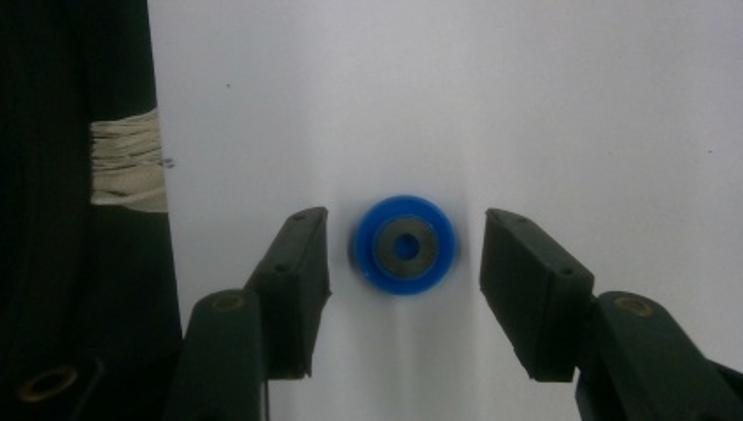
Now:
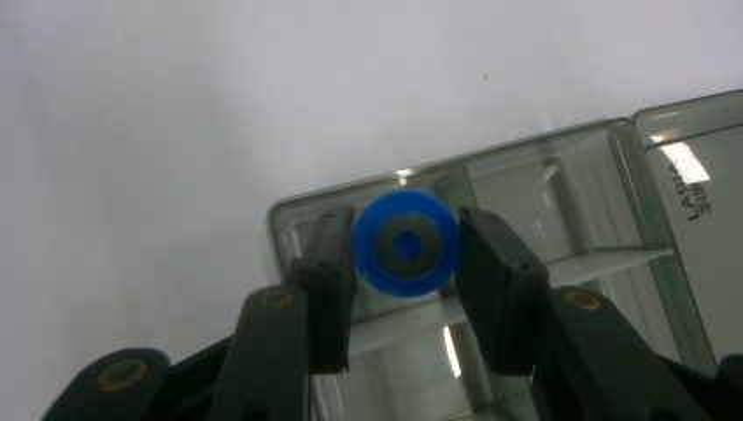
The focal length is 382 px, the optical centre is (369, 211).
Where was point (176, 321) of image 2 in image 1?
out of view
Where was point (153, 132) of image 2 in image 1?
out of view
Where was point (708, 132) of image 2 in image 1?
out of view
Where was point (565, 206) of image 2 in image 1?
out of view
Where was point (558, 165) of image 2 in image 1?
out of view
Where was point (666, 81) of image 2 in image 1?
out of view
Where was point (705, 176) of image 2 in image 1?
out of view
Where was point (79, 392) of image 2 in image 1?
on the gripper
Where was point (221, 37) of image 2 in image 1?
out of view
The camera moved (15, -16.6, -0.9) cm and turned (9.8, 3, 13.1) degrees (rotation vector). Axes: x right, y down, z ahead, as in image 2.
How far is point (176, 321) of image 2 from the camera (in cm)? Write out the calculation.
Match in image 1: out of view, so can't triangulate
Estimated depth: about 14.8 cm
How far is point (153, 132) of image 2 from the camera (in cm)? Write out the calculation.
Match in image 1: out of view, so can't triangulate
Estimated depth: about 15.5 cm
